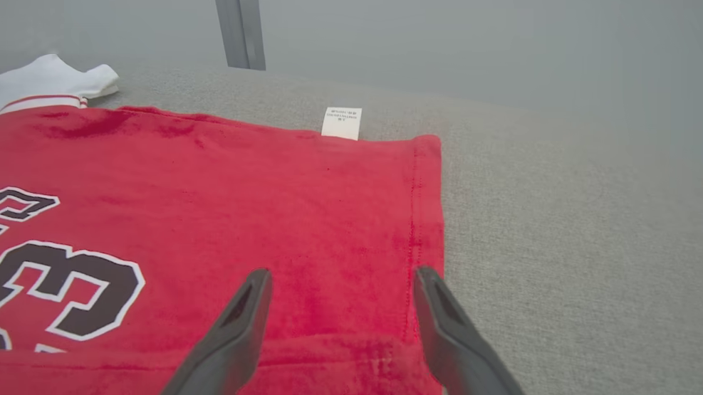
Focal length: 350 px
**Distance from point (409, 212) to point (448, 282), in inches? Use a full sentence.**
A straight line from point (448, 282) to point (409, 212) would be 1.9 in long.

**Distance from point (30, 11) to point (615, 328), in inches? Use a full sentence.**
A straight line from point (615, 328) to point (30, 11) would be 38.7 in long.

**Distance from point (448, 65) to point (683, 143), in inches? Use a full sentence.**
A straight line from point (683, 143) to point (448, 65) would be 15.9 in long.

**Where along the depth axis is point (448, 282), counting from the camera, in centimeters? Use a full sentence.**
Relative to the camera, point (448, 282) sits at a depth of 17.1 cm.

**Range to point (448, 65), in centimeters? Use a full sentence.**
Measured from the camera, point (448, 65) is 60.2 cm away.

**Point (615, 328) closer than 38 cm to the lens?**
Yes

